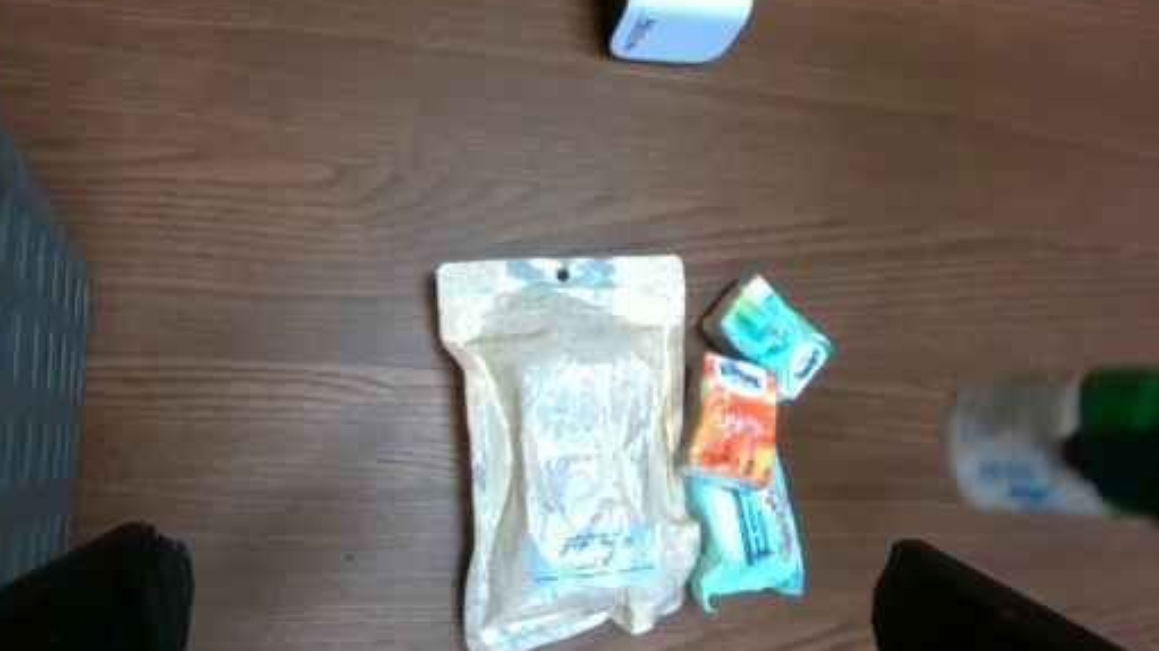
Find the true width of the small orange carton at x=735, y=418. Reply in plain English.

The span of the small orange carton at x=735, y=418 from edge to edge is 4.9 cm.

